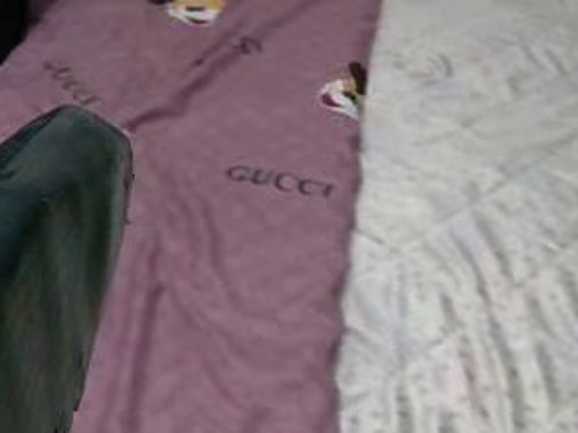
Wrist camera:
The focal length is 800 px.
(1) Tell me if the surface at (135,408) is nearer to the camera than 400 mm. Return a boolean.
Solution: False
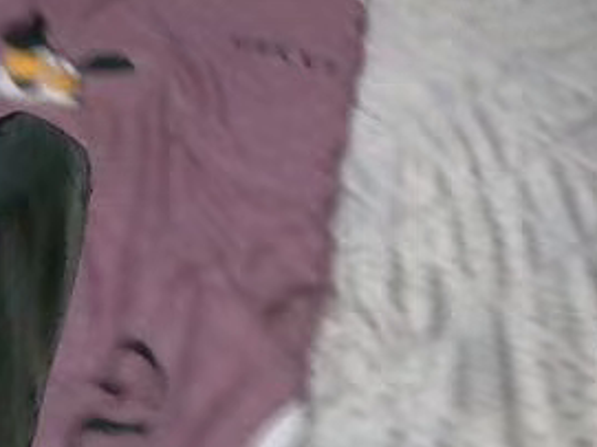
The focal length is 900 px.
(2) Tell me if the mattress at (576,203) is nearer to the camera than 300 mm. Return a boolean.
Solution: False
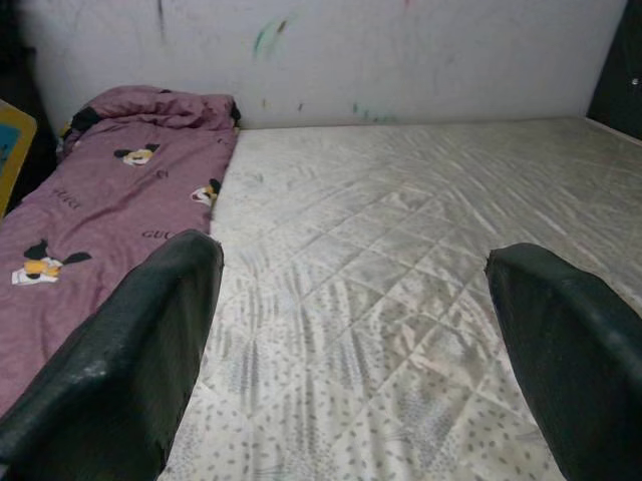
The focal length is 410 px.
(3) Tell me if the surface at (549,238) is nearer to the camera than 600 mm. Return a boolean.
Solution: False
